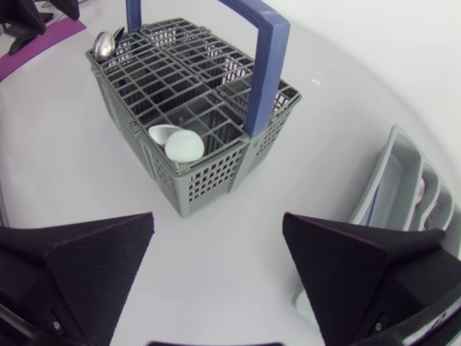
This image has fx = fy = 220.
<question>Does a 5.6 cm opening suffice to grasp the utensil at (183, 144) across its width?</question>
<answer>Yes.</answer>
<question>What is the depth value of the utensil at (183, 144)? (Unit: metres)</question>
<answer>0.136</answer>
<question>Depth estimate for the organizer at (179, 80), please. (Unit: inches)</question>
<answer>7.6</answer>
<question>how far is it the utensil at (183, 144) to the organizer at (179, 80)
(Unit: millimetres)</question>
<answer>88</answer>
